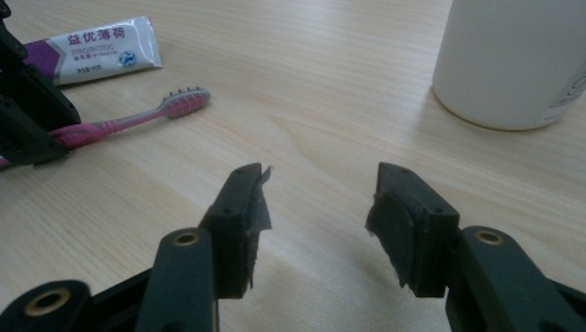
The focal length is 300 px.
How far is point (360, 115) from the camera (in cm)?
17.6
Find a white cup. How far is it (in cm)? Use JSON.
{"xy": [509, 75], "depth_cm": 13.3}
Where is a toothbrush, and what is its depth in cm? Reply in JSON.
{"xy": [73, 136], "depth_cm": 17.4}
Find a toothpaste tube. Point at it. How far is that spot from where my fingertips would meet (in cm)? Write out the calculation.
Where the fingertips would meet: at (316, 184), depth ≈ 11.2 cm
Toothpaste tube: at (98, 51), depth ≈ 22.2 cm
Forward = object depth − fingertip depth = 22.2 − 11.2 = 11.0 cm
Right of the fingertips ≈ -15.3 cm
Down from the fingertips ≈ -9.2 cm
Total distance = √(forward² + right² + down²) = √(11.0² + (-15.3)² + (-9.2)²) = 21.0 cm
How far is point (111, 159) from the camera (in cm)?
17.1
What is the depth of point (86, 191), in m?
0.16
